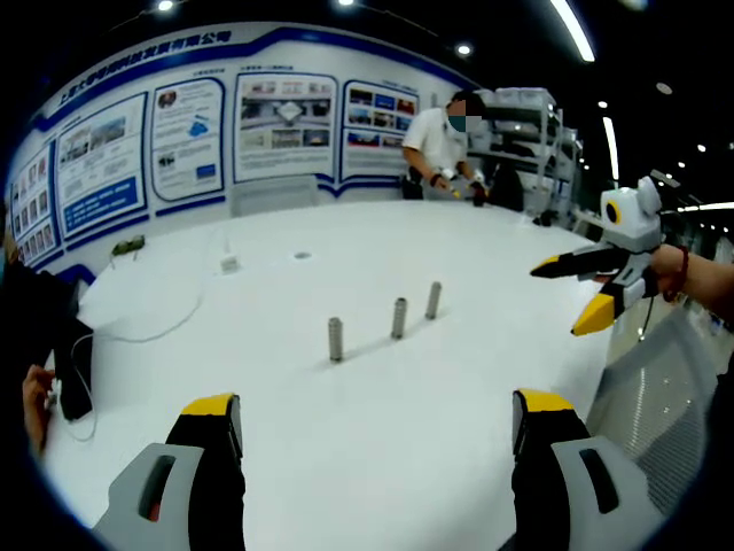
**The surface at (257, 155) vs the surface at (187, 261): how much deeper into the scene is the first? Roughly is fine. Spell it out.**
one hundred twenty-three centimetres

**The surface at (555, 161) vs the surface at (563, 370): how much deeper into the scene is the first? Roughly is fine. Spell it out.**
two hundred one centimetres

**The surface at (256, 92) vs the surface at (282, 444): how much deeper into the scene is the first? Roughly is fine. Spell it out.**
one hundred twenty-six centimetres

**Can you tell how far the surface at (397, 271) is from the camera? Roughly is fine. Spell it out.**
fifty centimetres

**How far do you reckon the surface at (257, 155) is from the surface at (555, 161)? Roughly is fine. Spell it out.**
three hundred fifty-one centimetres

